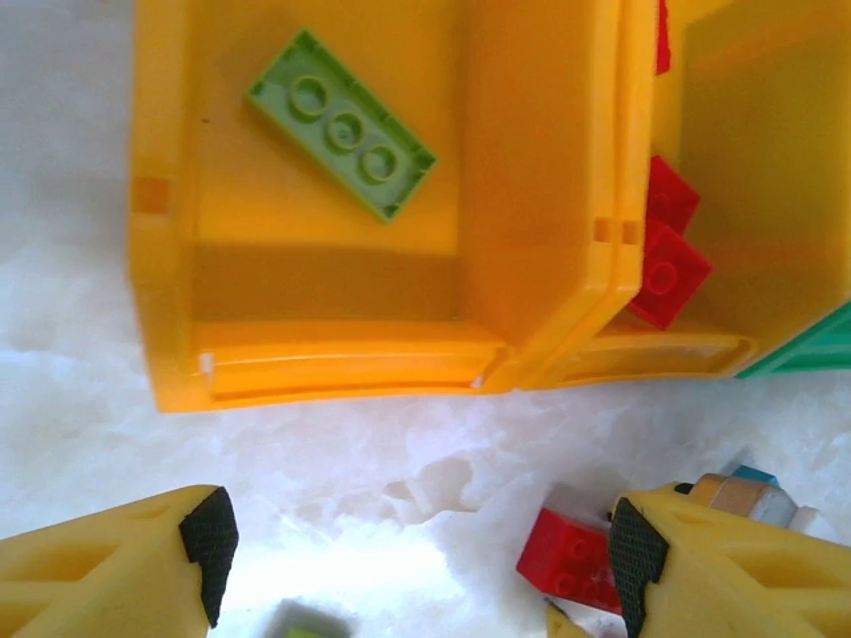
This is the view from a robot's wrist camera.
How far is the light green lego seen at (343, 122) from my fingertips?
5.6 inches
